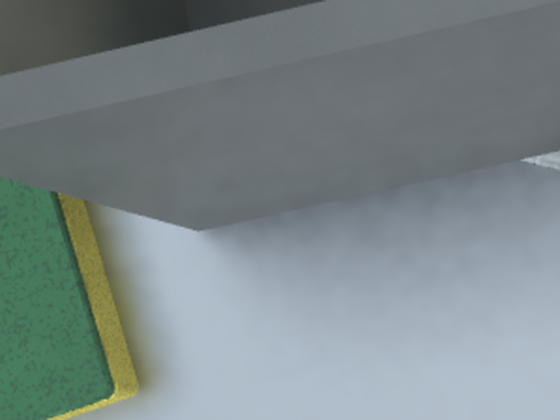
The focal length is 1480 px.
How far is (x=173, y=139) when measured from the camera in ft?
1.252

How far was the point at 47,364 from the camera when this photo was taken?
20.89 inches

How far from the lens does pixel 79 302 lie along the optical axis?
53.0 centimetres

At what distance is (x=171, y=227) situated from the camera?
55.8 centimetres

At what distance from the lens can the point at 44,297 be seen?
0.533m

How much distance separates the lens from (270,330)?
546mm
